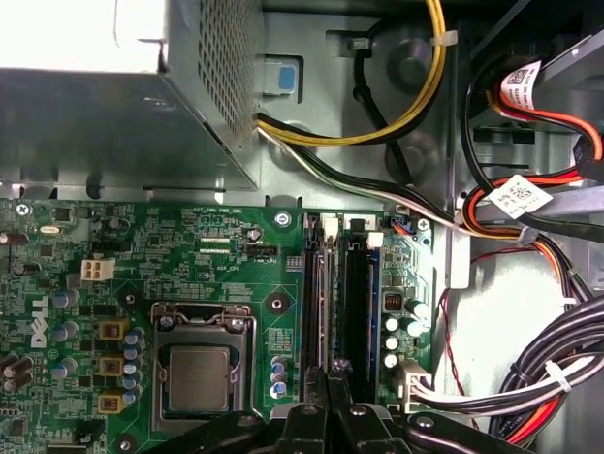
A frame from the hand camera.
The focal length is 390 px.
Q: Depth check: which is nearer the camera, the processor socket at column 203, row 370 or point column 598, row 263? Use a full sentence.
A: Between the processor socket at column 203, row 370 and point column 598, row 263, the one more in the foreground is point column 598, row 263.
Q: How much is the distance from the processor socket at column 203, row 370 to the power supply box at column 110, row 104? Reply in plain English.
A: Straight-line distance, the processor socket at column 203, row 370 to the power supply box at column 110, row 104: 15 cm.
Q: is the power supply box at column 110, row 104 behind point column 557, row 49 depth-wise
A: No
Q: Tell me: point column 105, row 96 or point column 82, row 195, which is nearer the camera? Use a full sentence.
A: Measured from the camera, the closer of point column 105, row 96 and point column 82, row 195 is point column 105, row 96.
Q: How much distance separates the camera from point column 466, row 21? Use a full sentence.
A: In camera coordinates, point column 466, row 21 has a depth of 21 cm.
